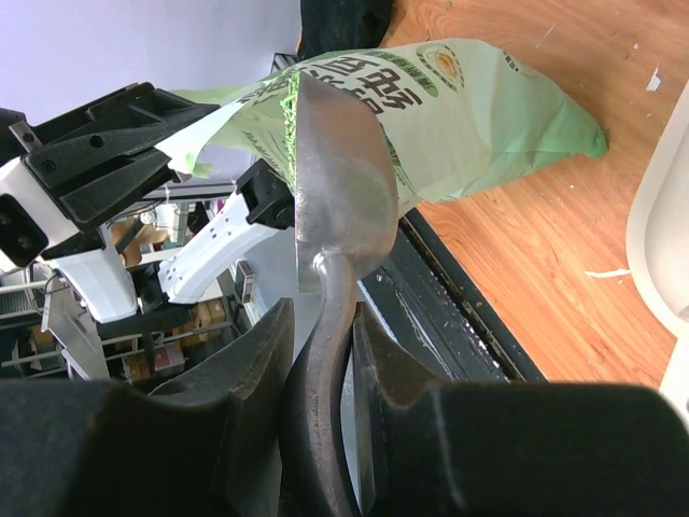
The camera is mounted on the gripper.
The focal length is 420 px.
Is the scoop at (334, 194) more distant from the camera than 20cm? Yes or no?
no
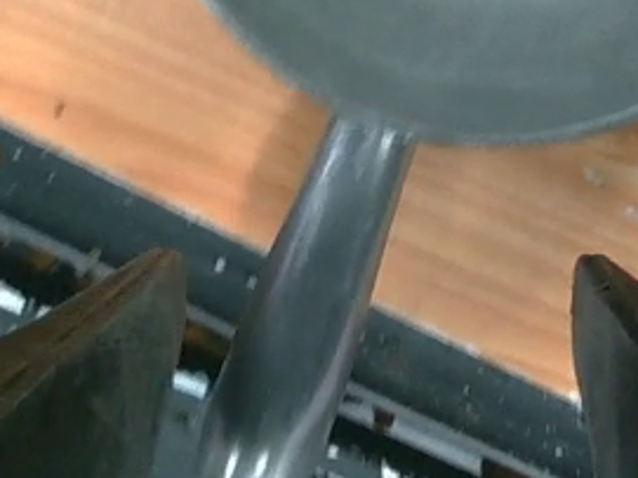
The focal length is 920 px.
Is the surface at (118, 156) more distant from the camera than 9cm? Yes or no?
yes
